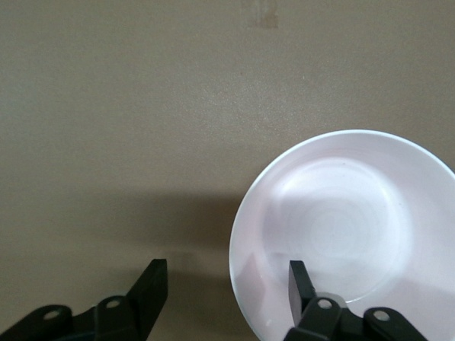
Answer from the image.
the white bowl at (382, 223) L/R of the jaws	right
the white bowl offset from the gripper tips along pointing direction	1.0 cm
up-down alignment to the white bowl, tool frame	up: 2.5 cm
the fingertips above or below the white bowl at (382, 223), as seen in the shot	below
